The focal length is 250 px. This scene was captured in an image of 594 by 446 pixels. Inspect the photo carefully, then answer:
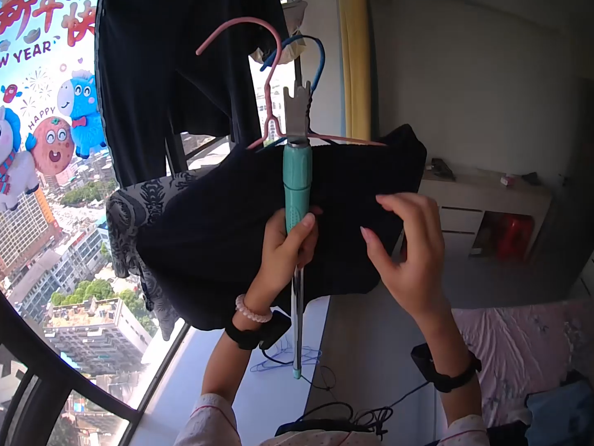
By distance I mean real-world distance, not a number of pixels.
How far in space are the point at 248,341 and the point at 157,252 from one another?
17.6 cm

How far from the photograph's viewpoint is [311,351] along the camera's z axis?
108.2 centimetres

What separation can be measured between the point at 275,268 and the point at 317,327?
1.029 m

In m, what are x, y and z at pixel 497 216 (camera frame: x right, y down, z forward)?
(1.963, -0.052, 1.903)

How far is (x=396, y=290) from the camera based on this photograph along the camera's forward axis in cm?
23.7

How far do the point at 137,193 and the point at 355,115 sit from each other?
46.44 inches

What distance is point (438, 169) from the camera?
6.044 feet

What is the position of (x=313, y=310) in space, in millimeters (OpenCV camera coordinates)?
(87, 459, 1277)

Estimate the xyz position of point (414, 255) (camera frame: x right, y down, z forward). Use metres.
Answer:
(0.106, 0.030, 0.211)

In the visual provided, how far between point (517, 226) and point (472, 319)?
5.441ft

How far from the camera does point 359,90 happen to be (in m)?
1.107

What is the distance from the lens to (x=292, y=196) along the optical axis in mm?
269

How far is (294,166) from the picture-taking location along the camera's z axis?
0.786 ft

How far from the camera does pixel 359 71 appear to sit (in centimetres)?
106.6

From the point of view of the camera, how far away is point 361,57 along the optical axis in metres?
1.037

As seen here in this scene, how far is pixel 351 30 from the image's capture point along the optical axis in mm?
977
